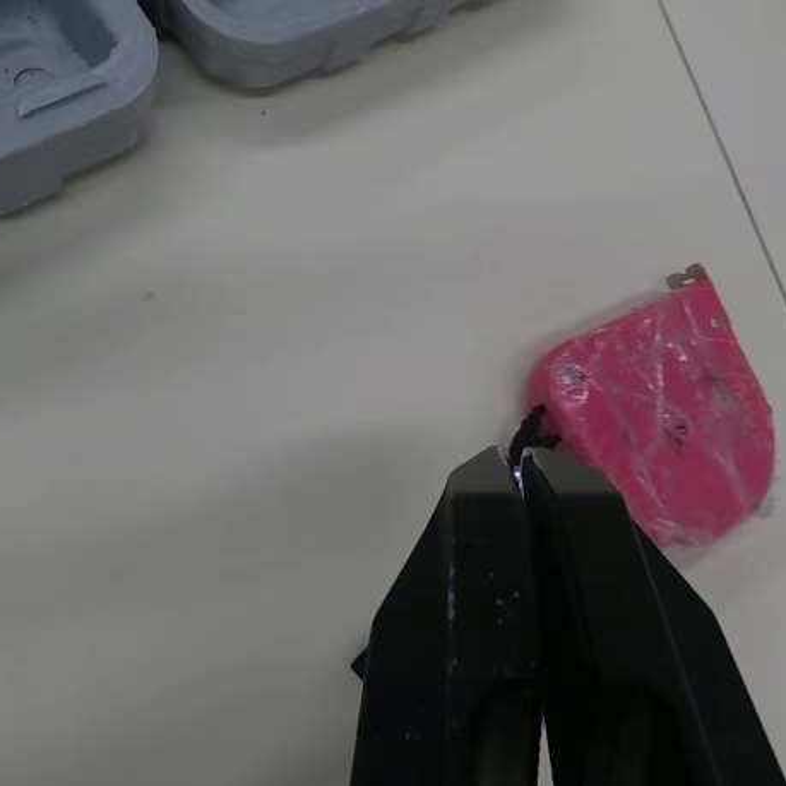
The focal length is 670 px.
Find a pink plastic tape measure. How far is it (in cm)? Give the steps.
Position in the image: (665, 411)
Edge pixels: (606, 322), (727, 533)
Span in pixels = √((727 - 606)² + (533 - 322)²) = 243 px
Physical span ≈ 6.0 cm
Depth = focal length × physical span / span in pixels = 670 × 6.0 / 243 = 16.5 cm
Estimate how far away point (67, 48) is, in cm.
13.2
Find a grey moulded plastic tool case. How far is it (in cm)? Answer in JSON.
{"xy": [19, 77], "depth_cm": 12.7}
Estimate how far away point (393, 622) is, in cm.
6.2
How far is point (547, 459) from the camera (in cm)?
8.7
